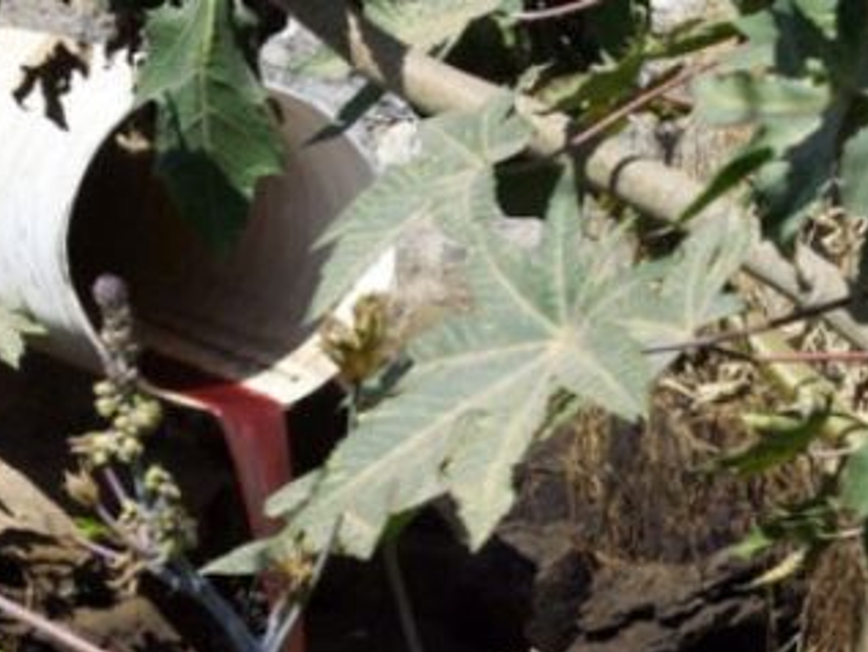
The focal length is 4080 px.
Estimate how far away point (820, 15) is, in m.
2.362
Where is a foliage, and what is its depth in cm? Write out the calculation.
Location: (505, 368)
Edge pixels: (214, 565), (735, 220)
Size in the image = √((735 - 214)² + (565 - 220)²) = 625 px
True size ≈ 37.3 cm
Distance from the camera = focal length · true size / size in the image = 4080 · 37.3 / 625 = 243.5 cm
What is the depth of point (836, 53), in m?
2.343
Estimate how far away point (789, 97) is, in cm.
237.0
